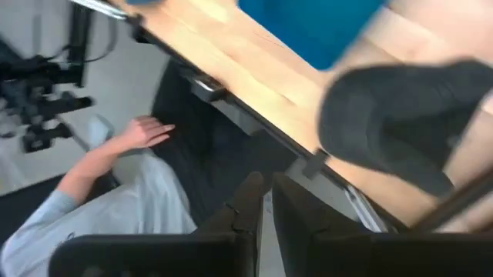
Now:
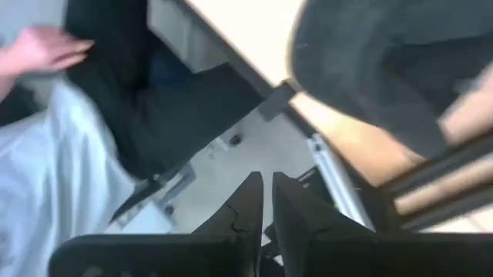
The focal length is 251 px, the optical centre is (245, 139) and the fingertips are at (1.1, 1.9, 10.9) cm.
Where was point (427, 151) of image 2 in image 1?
[439, 193]
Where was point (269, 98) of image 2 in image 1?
[309, 161]
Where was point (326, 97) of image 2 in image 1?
[350, 158]
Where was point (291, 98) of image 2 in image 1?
[325, 161]
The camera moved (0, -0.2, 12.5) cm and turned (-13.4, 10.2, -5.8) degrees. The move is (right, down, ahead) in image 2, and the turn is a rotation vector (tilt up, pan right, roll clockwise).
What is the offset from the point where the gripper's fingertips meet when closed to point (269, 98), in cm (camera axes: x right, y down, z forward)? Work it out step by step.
In image 1: (309, 161)
Lens distortion: small
Corrected for the turn = (309, 161) rotated by (13.4, -10.2, 5.8) degrees = (264, 106)
Parallax in y = 106 - 98 = 8 px, too small to triangulate
Depth by eye ~ 34.4 cm
Right of the camera = (x - centre x) * depth / focal length = (269 - 245) * 34.4 / 251 = 3.3 cm
Down from the camera = (y - centre y) * depth / focal length = (98 - 139) * 34.4 / 251 = -5.6 cm
Offset = (right, down, depth) - fingertips = (3.3, -5.6, 34.4) - (1.1, 1.9, 10.9) = (2.2, -7.5, 23.5) cm
Is that point where the fingertips would close? no
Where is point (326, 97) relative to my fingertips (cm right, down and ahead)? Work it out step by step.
In image 1: (350, 158)
Lens distortion: small
Corrected for the turn = (350, 158) rotated by (13.4, -10.2, 5.8) degrees = (302, 107)
Parallax in x = 302 - 326 = -24 px
Pixels from centre = 302 - 245 = 57 px
Depth = (focal length * move right - pixels from centre * move ahead) / parallax = (251 * 0 - 57 * 12.5) / (-24) = (0 - 712.5) / (-24) = -712.5 / (-24) = 29.7 cm
Right of the camera ~ 9.7 cm
Down from the camera ~ -5.1 cm
Offset = (right, down, depth) - fingertips = (9.7, -5.1, 29.7) - (1.1, 1.9, 10.9) = (8.6, -7.0, 18.8) cm
Is that point where the fingertips would close? no
